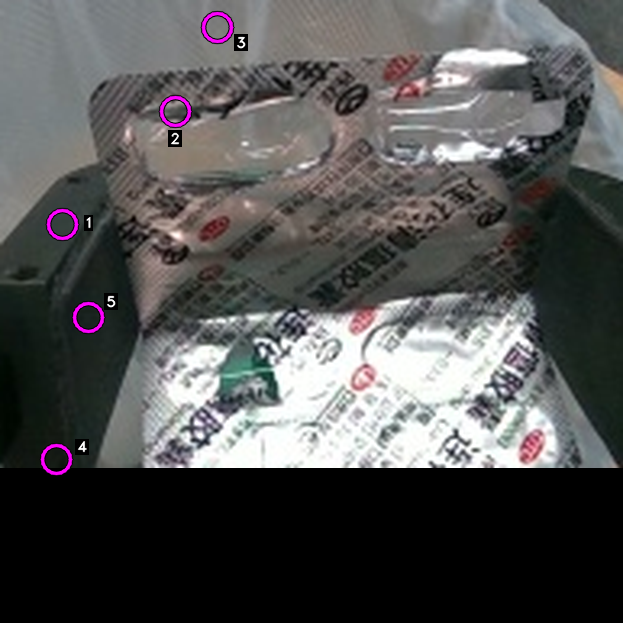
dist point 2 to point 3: 0.19 metres
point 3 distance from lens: 0.27 metres
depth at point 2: 0.10 metres
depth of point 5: 0.09 metres
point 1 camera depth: 0.09 metres
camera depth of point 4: 0.08 metres
